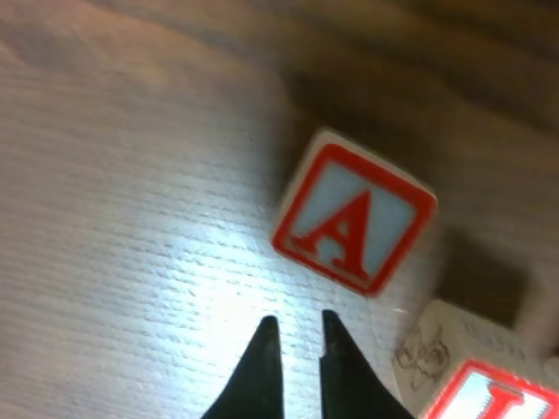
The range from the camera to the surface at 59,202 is 12.5 centimeters.
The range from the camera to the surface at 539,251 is 11.6 centimeters.
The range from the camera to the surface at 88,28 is 11.0 centimeters.
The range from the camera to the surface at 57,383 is 14.4 centimeters.
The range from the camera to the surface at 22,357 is 14.2 centimeters.
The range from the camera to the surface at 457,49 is 10.3 centimeters.
